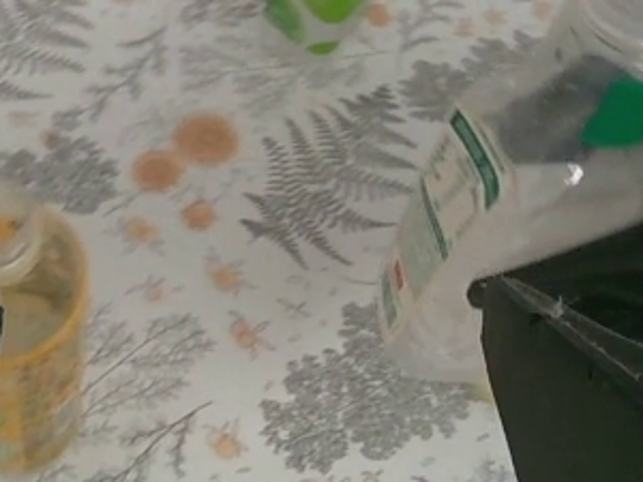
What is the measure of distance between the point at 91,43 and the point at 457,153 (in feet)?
1.091

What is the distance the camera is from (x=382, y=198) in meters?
0.540

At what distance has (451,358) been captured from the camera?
0.335 meters

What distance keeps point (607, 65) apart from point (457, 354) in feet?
0.445

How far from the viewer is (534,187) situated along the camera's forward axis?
0.874ft

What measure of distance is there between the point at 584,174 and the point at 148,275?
0.913ft

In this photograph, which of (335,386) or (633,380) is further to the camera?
(335,386)

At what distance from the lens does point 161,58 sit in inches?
21.53

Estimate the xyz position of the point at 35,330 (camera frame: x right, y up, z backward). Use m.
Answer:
(-0.093, -0.029, -0.266)

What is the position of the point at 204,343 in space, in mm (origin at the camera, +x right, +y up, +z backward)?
(-65, -56, -464)

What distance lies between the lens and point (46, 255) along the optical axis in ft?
0.878

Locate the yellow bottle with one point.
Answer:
[13,313]

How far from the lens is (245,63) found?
0.563 m

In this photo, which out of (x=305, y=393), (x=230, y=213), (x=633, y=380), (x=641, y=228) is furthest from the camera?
(x=230, y=213)

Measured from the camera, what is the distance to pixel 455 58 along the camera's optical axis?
61.4cm

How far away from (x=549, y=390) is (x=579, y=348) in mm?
12

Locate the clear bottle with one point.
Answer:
[479, 196]

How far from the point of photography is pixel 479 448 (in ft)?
1.569

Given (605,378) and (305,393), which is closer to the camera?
(605,378)
